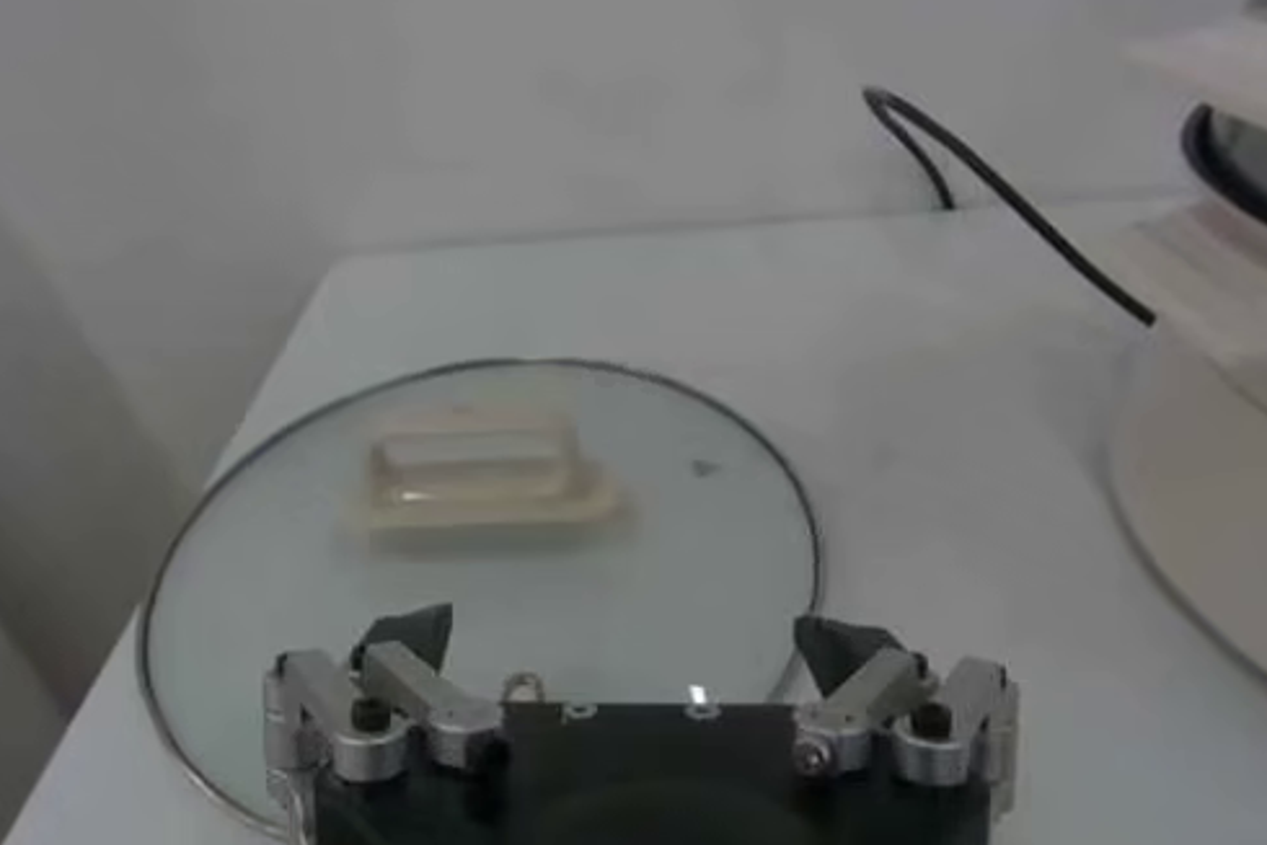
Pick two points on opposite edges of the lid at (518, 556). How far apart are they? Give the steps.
Real size ≈ 28.1 cm
Endpoints: (139, 657), (798, 482)
Size in the image = sqrt((798 - 139)^2 + (657 - 482)^2) = 682 px
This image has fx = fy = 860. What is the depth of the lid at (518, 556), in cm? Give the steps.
Depth = focal length * real size / size in the image = 860 * 28.1 / 682 = 35.4 cm
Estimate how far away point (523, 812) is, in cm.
13.5
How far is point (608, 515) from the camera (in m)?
0.370
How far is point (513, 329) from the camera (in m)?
0.522
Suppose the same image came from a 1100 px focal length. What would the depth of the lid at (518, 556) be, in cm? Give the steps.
Depth = focal length * real size / size in the image = 1100 * 28.1 / 682 = 45.3 cm
